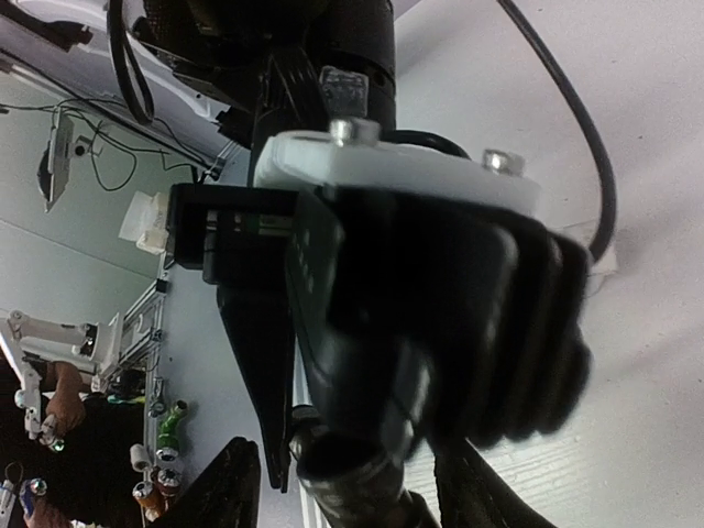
The 3D distance between the surface at (275, 431) and the surface at (32, 248) comes to 188 centimetres.
The 3D distance between the surface at (186, 210) and the surface at (50, 179) comes to 65 centimetres.
The 3D distance between the surface at (251, 264) and the surface at (167, 118) comes to 70 centimetres.
Measured from the camera, the farther of the surface at (254, 476) and the surface at (167, 118) is the surface at (167, 118).
Looking through the camera, the surface at (186, 210) is about 10 centimetres away.
The camera sees the surface at (251, 264) at a depth of 10 centimetres.
